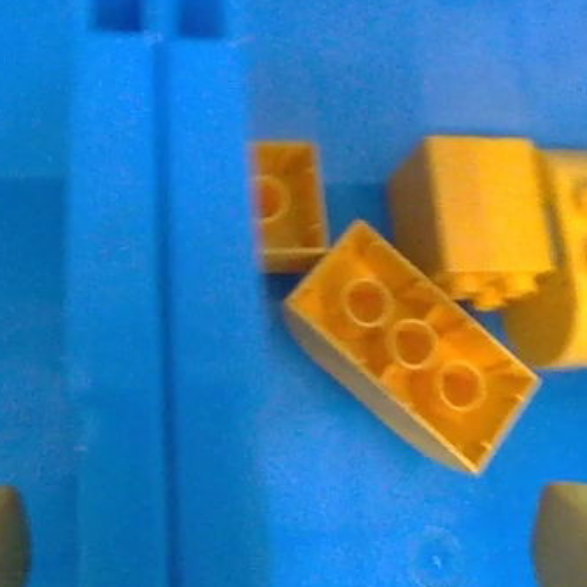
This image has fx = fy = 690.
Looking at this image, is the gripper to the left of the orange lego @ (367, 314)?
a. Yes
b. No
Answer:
a
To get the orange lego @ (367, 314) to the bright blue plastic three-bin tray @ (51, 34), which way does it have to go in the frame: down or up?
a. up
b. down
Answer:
a
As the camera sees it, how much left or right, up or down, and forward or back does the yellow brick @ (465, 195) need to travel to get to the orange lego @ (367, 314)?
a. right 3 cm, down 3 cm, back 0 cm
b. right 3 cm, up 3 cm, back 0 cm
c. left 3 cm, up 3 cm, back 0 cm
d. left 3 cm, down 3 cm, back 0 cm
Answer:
d
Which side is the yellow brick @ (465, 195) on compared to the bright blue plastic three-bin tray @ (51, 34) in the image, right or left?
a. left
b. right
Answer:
b
